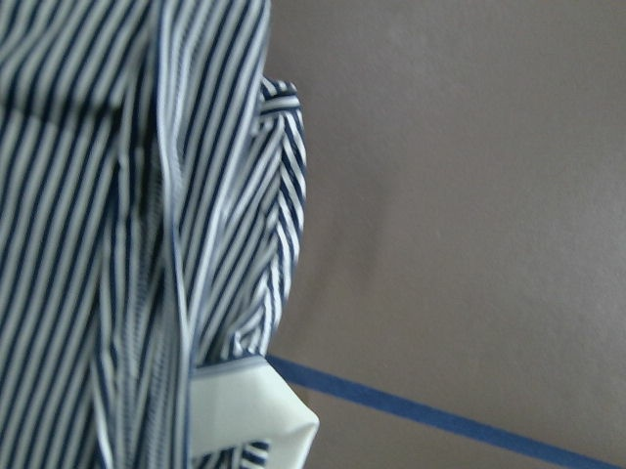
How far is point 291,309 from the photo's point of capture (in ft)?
0.707

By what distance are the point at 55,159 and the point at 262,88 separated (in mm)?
90

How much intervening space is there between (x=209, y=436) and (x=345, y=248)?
10.4cm

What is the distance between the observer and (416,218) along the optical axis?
23.0 centimetres

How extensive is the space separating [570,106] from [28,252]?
0.279m

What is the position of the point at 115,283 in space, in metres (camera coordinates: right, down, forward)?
(-0.083, 0.021, 0.189)

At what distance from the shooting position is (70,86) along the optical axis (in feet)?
0.587

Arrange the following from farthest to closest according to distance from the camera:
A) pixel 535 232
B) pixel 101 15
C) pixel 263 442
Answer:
pixel 535 232 > pixel 263 442 > pixel 101 15

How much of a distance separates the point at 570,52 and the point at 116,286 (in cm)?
26.3

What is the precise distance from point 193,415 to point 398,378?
102 mm

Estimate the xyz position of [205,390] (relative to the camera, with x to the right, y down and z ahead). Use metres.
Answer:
(-0.047, 0.068, 0.196)

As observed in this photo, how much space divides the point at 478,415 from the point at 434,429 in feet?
0.087

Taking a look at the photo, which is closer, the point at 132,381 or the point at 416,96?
the point at 132,381

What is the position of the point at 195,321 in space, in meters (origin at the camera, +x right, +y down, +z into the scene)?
(-0.052, 0.039, 0.196)

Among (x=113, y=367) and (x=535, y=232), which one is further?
(x=535, y=232)

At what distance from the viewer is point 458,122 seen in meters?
0.234

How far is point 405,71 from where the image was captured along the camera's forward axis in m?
0.225

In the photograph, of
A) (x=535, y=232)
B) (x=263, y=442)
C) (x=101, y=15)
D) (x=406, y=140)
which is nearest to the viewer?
(x=101, y=15)

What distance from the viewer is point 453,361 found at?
0.238m

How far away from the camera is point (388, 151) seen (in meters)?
0.224

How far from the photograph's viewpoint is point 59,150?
18.4 cm

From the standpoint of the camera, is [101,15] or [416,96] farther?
[416,96]

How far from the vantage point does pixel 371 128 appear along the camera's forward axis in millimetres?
221
